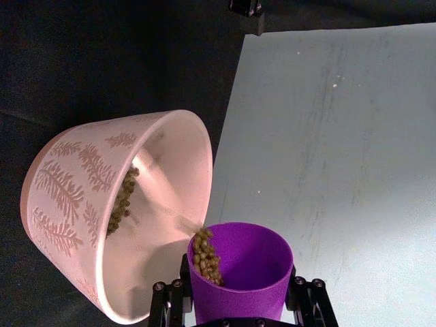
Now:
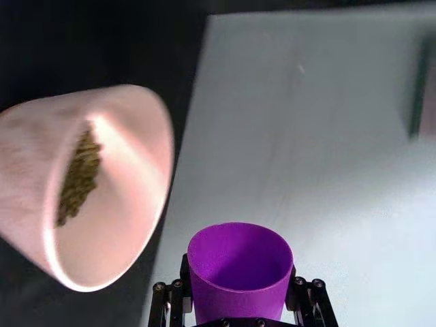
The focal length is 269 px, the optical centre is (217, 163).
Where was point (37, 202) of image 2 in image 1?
[89, 232]
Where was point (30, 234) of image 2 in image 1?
[79, 264]
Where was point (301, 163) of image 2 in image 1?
[335, 183]
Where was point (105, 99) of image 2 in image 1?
[155, 126]
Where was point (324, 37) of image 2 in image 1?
[358, 53]
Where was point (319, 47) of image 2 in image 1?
[352, 63]
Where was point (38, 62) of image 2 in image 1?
[88, 88]
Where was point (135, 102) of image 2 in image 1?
[179, 126]
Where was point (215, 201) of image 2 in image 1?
[244, 220]
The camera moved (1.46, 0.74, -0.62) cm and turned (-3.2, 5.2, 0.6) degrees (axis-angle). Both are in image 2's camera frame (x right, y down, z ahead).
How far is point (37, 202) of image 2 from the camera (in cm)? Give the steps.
Same point in image 1: (89, 232)
Lens distortion: small
Without the rotation = (89, 232) rotated by (3.2, -5.2, -0.6) degrees = (60, 221)
Disparity in x = 60 - 37 = 23 px
Pixels from centre = 60 - 217 = -157 px
Depth = (focal length * move right - pixels from centre * move ahead) / disparity = (269 * 1.46 - (-157) * (-0.62)) / 23 = (392.74 - 97.34) / 23 = 295.4 / 23 = 12.8 cm
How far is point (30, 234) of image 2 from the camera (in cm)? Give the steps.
Same point in image 1: (79, 264)
Lens distortion: small
Without the rotation = (79, 264) rotated by (3.2, -5.2, -0.6) degrees = (51, 254)
Disparity in x = 51 - 30 = 21 px
Pixels from centre = 51 - 217 = -166 px
Depth = (focal length * move right - pixels from centre * move ahead) / disparity = (269 * 1.46 - (-166) * (-0.62)) / 21 = (392.74 - 102.92) / 21 = 289.82 / 21 = 13.8 cm
